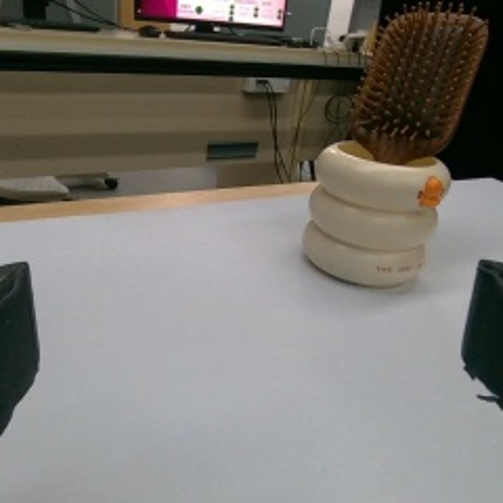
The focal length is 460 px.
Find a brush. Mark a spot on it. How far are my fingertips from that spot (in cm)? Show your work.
Where the fingertips would meet: pixel (238, 282), depth ≈ 11.4 cm
Brush: pixel (420, 76), depth ≈ 35.5 cm
Forward = object depth - fingertip depth = 35.5 - 11.4 = 24.1 cm
Right of the fingertips ≈ 16.3 cm
Down from the fingertips ≈ -14.5 cm
Total distance = sqrt(forward^2 + right^2 + down^2) = sqrt(24.1^2 + 16.3^2 + (-14.5)^2) = 32.5 cm
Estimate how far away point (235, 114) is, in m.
1.64
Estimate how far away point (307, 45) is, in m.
1.71
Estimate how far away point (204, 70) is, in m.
1.19
